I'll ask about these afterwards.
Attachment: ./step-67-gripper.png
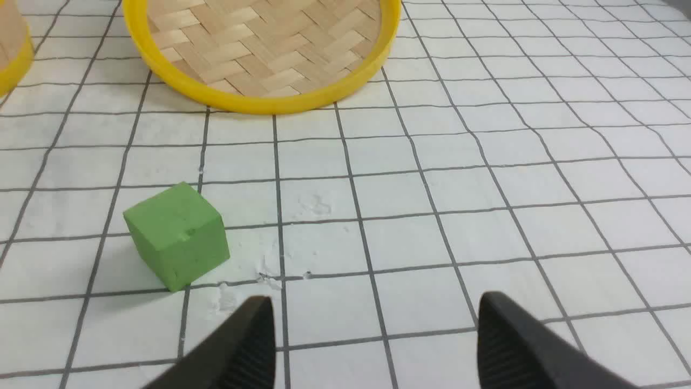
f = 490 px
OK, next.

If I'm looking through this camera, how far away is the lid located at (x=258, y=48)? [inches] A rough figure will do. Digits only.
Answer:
16
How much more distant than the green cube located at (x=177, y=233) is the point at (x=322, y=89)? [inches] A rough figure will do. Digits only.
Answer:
5
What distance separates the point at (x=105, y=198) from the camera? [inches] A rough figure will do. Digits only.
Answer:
11
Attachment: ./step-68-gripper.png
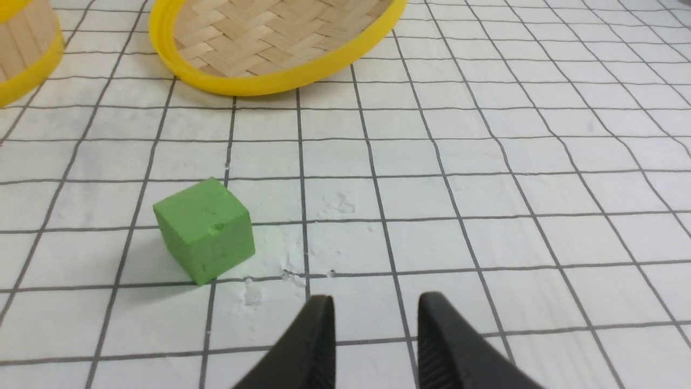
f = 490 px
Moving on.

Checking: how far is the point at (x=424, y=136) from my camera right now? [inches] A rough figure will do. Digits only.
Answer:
14
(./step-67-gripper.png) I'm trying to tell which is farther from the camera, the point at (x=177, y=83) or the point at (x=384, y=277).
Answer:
point at (x=177, y=83)
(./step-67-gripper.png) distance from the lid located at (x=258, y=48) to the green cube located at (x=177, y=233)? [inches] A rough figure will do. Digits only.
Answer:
9
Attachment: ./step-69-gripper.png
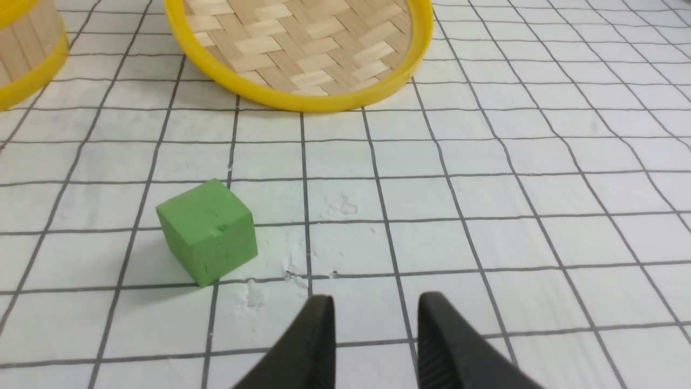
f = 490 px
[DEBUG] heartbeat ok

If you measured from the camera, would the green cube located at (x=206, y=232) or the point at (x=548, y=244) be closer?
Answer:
green cube located at (x=206, y=232)
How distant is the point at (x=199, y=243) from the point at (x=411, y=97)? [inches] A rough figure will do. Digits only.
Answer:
9
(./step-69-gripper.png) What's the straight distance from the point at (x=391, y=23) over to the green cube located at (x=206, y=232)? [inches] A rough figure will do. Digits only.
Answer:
10
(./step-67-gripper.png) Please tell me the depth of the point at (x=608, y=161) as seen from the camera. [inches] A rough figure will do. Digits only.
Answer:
13
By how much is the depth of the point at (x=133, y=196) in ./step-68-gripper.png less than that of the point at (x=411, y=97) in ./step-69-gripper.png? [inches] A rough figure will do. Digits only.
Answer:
4
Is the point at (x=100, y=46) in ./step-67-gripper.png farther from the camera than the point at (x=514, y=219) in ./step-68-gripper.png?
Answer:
yes
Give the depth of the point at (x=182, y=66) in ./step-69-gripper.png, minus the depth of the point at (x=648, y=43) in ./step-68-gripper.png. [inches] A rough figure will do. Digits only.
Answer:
-3
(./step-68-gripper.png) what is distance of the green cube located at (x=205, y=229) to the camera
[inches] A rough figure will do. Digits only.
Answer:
9
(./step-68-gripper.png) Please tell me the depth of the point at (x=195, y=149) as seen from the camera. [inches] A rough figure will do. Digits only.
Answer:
13
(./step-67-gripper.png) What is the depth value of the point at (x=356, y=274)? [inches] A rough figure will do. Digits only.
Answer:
10
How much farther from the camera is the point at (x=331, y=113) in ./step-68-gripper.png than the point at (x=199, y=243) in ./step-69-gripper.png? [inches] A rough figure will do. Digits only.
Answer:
6
